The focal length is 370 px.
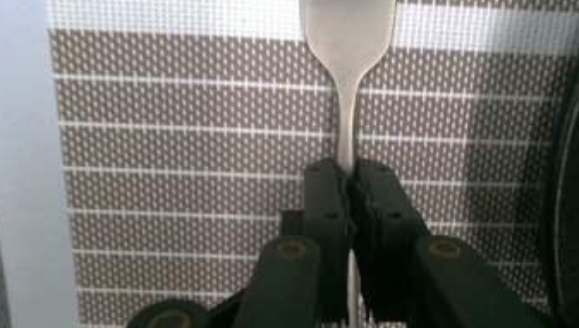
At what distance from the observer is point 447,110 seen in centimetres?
10.3

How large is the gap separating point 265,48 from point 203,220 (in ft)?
0.17

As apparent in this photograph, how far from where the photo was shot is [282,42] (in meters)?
0.10

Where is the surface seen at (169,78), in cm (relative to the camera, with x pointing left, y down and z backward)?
(3.3, -2.3, -10.4)

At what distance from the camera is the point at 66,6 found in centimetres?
10.1

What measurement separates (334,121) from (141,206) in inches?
2.44

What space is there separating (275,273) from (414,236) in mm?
29

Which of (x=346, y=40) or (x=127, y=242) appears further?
(x=127, y=242)

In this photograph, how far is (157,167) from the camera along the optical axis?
0.361ft

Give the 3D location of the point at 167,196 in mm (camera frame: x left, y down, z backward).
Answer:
(36, 10, -112)

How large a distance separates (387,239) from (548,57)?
0.07m

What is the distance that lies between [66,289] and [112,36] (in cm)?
7.9

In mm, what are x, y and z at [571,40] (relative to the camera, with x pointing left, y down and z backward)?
(-78, -34, -98)

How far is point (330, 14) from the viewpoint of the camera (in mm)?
79

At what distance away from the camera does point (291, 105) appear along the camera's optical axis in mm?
105

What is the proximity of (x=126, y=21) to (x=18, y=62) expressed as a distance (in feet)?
0.10

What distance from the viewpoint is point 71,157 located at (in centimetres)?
11.0

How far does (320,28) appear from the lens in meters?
0.08

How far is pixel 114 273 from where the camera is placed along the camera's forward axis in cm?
11.9

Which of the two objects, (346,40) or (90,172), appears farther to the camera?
(90,172)

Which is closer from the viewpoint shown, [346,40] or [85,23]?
[346,40]
